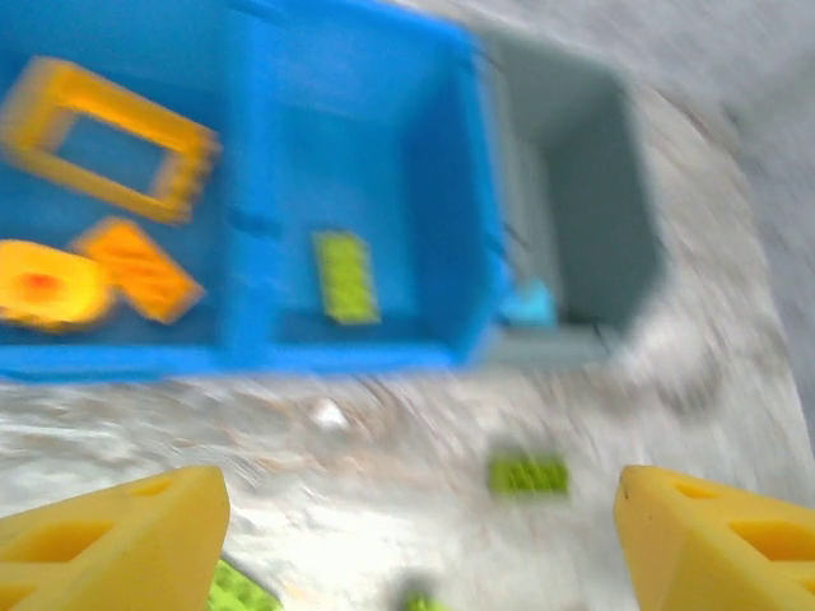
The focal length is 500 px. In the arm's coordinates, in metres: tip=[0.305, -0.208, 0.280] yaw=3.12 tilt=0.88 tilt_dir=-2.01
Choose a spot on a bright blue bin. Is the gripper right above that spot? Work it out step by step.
Bright blue bin: at (340, 107)
Going straight down, the gripper lands at: (238, 484)
Offset right in the image ≈ 0.044 m
Offset up in the image ≈ 0.293 m
Image right, in the arm's axes = (cos(yaw), sin(yaw)) = (cos(3.12), sin(3.12)) = (-1.000, 0.022)
Image up, in the arm's axes = (-sin(yaw), cos(yaw)) = (-0.022, -1.000)
Move = offset right × image right + offset up × image up = 0.044 × (-1.000, 0.022) + 0.293 × (-0.022, -1.000) = (-0.050, -0.292) m
Goal = tip + move = (0.305, -0.208) + (-0.050, -0.292) = (0.255, -0.500) m
Length of the move = √((-0.050)² + (-0.292)²) = 0.296 m
Lined up (within 0.02 m)? 0.296 ≥ 0.02, so no
